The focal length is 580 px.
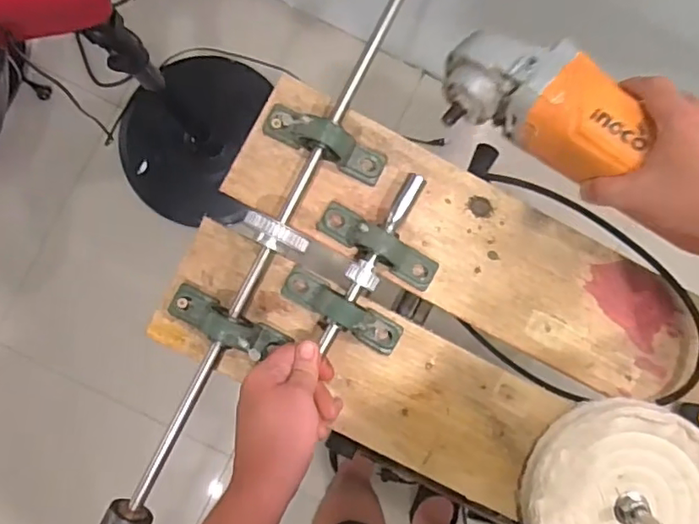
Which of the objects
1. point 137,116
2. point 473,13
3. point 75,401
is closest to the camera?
point 473,13

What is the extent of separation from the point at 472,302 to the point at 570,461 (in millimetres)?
170

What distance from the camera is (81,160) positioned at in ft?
4.299

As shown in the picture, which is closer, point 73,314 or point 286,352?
point 286,352

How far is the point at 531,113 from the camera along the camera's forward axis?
505 millimetres

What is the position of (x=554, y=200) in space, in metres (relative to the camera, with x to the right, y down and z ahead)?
(0.209, -0.063, 0.595)

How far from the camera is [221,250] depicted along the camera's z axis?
57.3 centimetres

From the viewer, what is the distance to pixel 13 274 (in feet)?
4.350

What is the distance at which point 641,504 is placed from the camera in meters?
0.531

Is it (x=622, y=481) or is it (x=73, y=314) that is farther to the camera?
(x=73, y=314)

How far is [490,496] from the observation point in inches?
22.62

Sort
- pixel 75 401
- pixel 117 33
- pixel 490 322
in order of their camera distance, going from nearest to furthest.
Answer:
1. pixel 490 322
2. pixel 117 33
3. pixel 75 401

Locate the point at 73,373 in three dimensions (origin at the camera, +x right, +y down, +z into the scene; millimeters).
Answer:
(-671, 271, 1414)

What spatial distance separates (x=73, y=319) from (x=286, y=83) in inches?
41.09

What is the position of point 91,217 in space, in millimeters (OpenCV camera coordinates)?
(-593, -102, 1335)

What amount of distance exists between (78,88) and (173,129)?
0.860 ft

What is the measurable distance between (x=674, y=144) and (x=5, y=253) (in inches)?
53.06

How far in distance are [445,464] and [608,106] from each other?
36.3cm

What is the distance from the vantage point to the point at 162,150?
4.274ft

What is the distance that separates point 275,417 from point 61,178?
3.541ft

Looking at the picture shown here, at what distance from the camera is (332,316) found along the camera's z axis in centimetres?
52.8

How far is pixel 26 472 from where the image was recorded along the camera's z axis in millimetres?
1415
